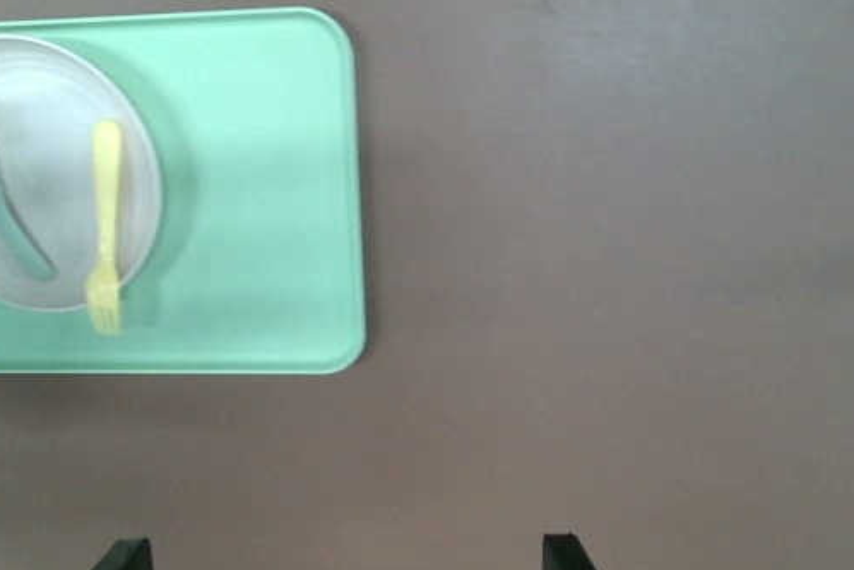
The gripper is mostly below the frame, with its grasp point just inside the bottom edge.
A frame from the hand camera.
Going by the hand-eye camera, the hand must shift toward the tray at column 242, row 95 up.
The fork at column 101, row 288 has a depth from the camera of 49 cm.
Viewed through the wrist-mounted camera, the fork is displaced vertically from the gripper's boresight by 3 cm up.
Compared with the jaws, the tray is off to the left.
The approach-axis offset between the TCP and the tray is 33 cm.
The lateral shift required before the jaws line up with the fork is 20 cm to the left.
